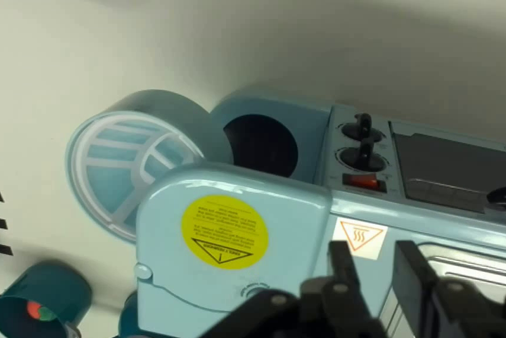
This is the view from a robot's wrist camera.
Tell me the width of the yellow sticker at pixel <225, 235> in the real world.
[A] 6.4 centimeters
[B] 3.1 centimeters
A
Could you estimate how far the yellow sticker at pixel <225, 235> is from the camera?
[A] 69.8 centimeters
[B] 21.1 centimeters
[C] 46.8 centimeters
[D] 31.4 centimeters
D
